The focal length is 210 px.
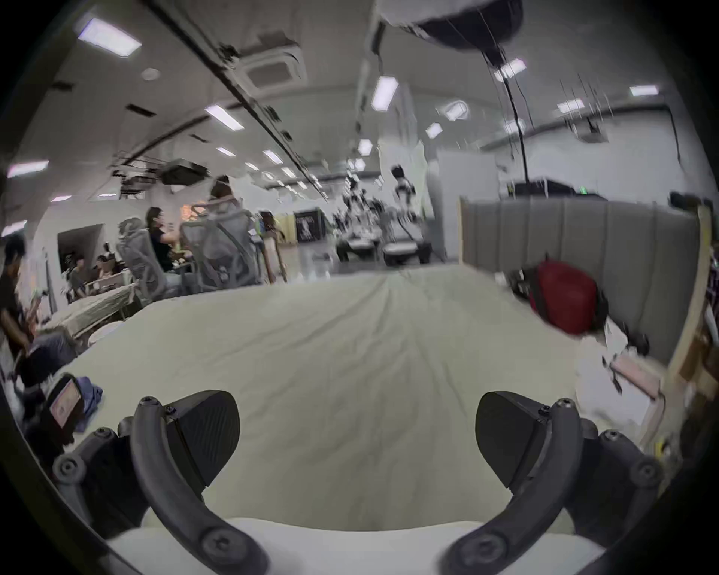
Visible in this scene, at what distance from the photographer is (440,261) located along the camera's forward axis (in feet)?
10.76

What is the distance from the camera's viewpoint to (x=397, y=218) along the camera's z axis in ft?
9.88

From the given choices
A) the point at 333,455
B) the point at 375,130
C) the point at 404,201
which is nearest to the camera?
the point at 333,455

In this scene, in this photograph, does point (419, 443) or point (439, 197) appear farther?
point (439, 197)

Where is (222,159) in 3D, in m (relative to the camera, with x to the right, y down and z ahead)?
(-4.818, -4.522, 5.599)

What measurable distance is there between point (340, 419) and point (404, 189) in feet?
9.69

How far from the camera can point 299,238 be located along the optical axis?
24.966 feet

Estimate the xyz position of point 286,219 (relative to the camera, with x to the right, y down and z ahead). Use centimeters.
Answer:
(-273.4, -255.9, 740.0)

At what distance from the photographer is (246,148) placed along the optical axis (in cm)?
565.3

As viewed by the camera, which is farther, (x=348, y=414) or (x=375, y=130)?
(x=375, y=130)

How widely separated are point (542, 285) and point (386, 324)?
46.7 cm

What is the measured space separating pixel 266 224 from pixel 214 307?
1.46 meters

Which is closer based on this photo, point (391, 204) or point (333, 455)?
point (333, 455)

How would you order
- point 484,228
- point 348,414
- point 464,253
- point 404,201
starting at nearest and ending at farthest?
point 348,414
point 484,228
point 464,253
point 404,201

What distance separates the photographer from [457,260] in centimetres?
305.3

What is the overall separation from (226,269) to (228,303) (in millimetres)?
561

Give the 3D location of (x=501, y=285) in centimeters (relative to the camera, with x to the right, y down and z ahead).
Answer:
(53.6, -0.9, 69.5)

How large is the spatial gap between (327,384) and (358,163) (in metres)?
8.21

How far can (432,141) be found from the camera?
5704 mm

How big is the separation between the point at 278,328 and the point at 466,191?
321.6 cm

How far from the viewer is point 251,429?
0.26 meters

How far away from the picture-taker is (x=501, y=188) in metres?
3.70

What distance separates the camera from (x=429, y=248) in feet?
9.67
